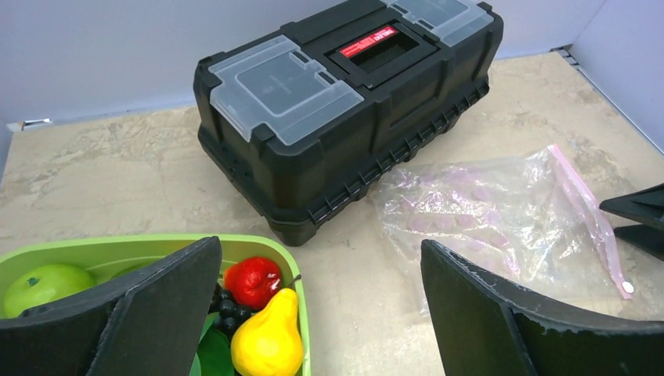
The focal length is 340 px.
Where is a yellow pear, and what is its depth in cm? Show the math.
Position in the image: (266, 342)
Edges: (236, 331), (297, 331)
Size in the image = 297 − 236 = 61 px
Real size ≈ 5.9 cm
Depth = focal length × real size ÷ size in the image = 340 × 5.9 ÷ 61 = 32.9 cm
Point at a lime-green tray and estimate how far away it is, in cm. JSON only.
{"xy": [106, 254], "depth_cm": 40.0}
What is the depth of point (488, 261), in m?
0.493
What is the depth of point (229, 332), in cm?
36.0
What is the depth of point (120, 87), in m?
0.568
